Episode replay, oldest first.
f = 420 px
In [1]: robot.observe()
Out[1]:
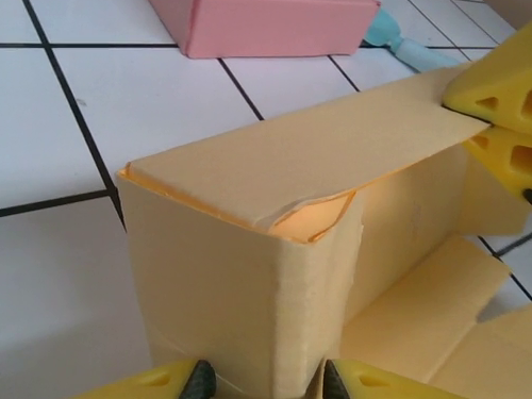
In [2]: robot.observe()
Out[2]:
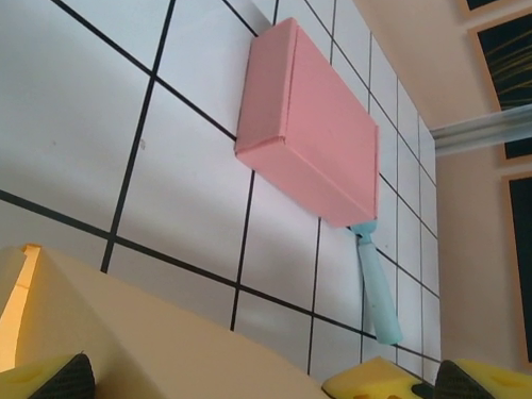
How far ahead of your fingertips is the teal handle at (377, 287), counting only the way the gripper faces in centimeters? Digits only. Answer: 28.6
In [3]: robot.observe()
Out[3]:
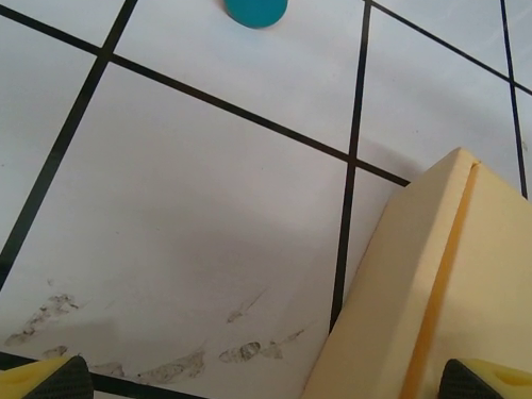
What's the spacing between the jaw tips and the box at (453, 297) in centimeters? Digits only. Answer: 5.5
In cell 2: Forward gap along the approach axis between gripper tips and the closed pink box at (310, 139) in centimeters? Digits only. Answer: 22.8
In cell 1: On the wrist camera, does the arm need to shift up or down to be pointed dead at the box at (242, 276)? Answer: up
